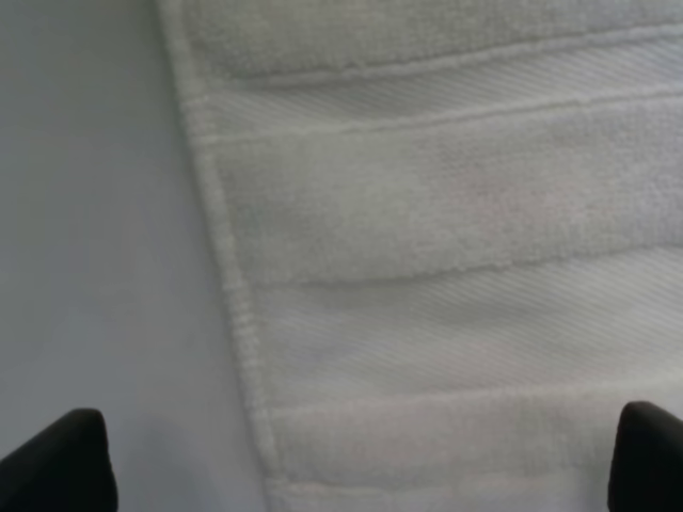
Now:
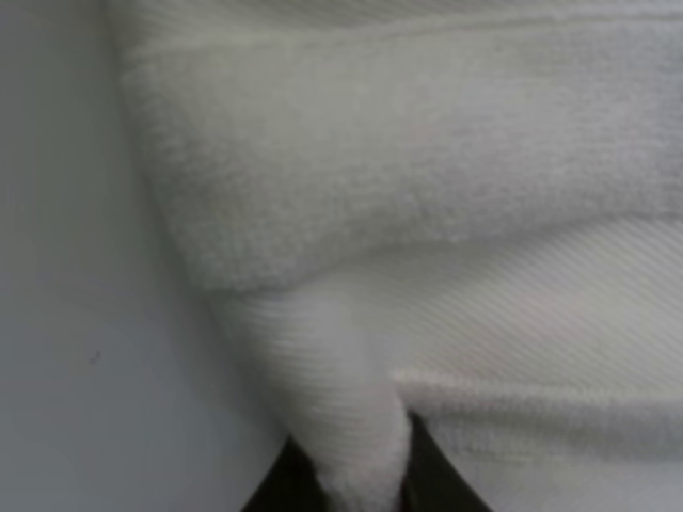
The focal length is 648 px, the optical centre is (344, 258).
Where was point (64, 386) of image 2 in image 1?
[132, 366]
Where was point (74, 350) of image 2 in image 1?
[137, 338]
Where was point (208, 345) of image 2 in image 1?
[234, 329]
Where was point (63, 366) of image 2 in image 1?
[130, 351]
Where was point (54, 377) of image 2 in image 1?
[124, 359]
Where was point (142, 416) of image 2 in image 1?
[190, 386]
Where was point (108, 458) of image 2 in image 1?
[168, 420]
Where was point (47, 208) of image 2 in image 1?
[111, 235]
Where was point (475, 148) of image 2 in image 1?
[413, 168]
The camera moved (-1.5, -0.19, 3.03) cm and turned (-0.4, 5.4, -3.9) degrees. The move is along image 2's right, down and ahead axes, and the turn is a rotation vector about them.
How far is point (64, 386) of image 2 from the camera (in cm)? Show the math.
In image 1: (132, 366)
Lens distortion: small
With the camera's turn undone = (132, 366) rotated by (0.4, -5.4, 3.9) degrees = (55, 348)
Disparity in y = 348 - 386 = -38 px
Pixels from centre = 348 - 258 = 90 px
Depth = (focal length * move down - pixels from centre * move ahead) / disparity = (648 * (-0.19) - 90 * 3.03) / (-38) = (-123.12 - 272.7) / (-38) = -395.82 / (-38) = 10.4 cm
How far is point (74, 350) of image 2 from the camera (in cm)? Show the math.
In image 1: (137, 338)
Lens distortion: small
With the camera's turn undone = (137, 338) rotated by (0.4, -5.4, 3.9) degrees = (63, 319)
Disparity in y = 319 - 350 = -31 px
Pixels from centre = 319 - 258 = 61 px
Depth = (focal length * move down - pixels from centre * move ahead) / disparity = (648 * (-0.19) - 61 * 3.03) / (-31) = (-123.12 - 184.83) / (-31) = -307.95 / (-31) = 9.9 cm
